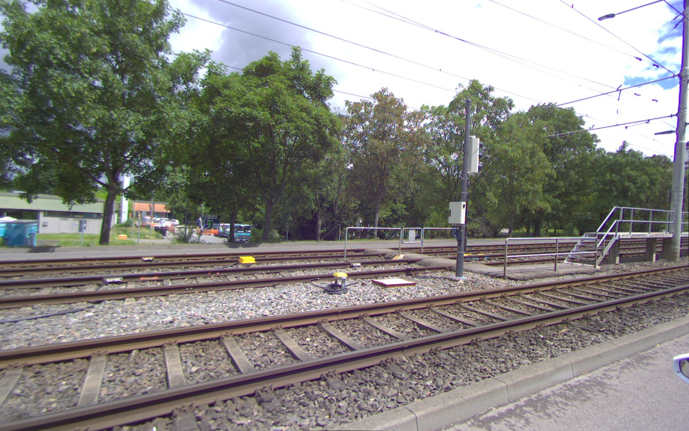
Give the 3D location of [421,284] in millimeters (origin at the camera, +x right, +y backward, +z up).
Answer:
(1589, -7540, -1367)

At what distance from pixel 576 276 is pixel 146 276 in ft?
32.4

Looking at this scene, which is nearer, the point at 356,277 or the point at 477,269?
the point at 356,277

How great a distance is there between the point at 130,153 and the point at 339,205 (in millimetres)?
26498

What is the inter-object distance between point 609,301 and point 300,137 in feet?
46.3

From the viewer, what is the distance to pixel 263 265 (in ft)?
28.8

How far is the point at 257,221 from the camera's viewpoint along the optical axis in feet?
235

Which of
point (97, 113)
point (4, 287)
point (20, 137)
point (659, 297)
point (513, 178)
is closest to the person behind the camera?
point (4, 287)

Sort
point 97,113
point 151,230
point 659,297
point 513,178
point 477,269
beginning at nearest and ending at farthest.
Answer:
point 659,297
point 477,269
point 97,113
point 513,178
point 151,230

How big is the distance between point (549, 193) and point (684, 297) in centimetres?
3915

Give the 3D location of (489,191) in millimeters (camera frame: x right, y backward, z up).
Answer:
(10421, -25913, 1848)

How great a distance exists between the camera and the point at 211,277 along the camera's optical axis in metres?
7.95

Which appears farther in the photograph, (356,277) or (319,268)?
(319,268)

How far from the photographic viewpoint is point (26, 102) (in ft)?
37.3

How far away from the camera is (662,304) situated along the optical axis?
20.6ft

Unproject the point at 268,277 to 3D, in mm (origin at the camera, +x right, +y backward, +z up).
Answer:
(-1623, -7301, -1168)

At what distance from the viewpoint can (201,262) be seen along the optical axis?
375 inches

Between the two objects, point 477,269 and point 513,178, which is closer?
point 477,269

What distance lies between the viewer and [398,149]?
71.5 ft

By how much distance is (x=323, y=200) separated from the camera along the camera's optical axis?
3320 cm

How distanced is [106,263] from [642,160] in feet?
160

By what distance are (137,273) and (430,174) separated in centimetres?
1824

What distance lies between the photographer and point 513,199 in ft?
91.7
